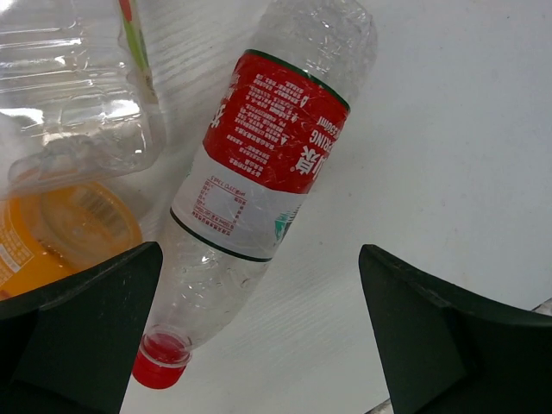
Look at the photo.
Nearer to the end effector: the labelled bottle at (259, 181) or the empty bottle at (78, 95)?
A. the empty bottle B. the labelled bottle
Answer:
B. the labelled bottle
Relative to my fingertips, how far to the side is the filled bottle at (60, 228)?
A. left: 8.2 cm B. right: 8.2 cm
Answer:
A. left: 8.2 cm
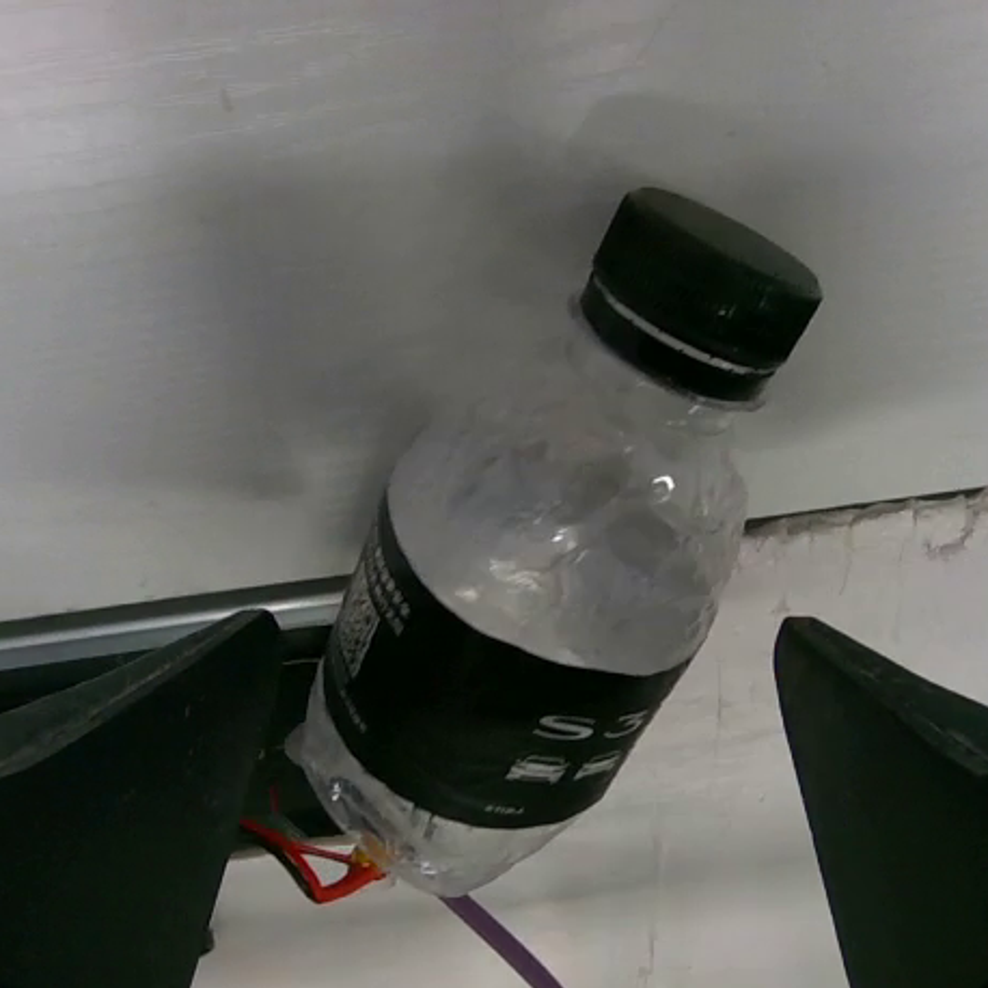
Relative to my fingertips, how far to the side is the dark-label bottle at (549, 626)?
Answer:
Right: 0.4 cm
